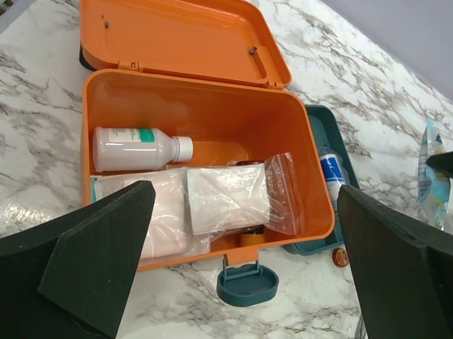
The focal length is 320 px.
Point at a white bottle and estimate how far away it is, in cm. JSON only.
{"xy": [121, 149], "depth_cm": 31.1}
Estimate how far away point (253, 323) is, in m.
0.36
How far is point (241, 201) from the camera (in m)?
0.34
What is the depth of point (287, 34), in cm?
59.2
